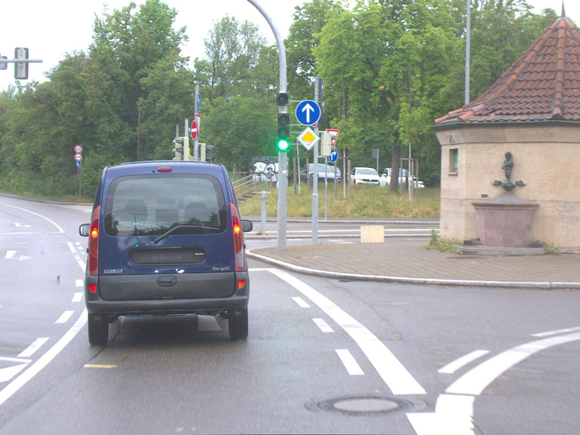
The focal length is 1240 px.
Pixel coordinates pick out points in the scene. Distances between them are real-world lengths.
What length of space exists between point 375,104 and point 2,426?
52613mm

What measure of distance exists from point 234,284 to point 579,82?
1545 centimetres

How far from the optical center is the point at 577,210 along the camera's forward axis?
24.2 m

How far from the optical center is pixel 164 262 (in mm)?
11461

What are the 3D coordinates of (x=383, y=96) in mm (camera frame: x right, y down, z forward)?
(4532, -5790, 59954)

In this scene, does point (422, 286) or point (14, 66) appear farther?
point (14, 66)

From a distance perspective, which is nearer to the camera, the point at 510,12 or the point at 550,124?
the point at 550,124

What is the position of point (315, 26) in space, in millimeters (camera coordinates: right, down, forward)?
(1406, -10338, 67571)

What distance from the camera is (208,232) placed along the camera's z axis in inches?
450

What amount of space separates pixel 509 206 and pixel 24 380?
49.9 ft

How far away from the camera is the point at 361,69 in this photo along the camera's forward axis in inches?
2249

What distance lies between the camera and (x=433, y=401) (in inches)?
352

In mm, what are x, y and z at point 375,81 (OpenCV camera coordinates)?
(4193, -6616, 60724)

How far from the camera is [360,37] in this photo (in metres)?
57.2

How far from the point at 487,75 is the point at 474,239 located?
95.1 feet

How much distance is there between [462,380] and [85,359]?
3.70 meters

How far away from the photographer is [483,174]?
2523 centimetres

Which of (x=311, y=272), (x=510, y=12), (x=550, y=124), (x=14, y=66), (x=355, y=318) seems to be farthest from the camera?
(x=510, y=12)

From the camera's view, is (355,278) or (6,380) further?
(355,278)

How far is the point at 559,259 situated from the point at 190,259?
1315cm

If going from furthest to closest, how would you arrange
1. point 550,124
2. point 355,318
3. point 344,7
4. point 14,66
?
point 344,7 > point 14,66 > point 550,124 > point 355,318

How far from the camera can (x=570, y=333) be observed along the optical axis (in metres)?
13.4

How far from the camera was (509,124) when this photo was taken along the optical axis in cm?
2450
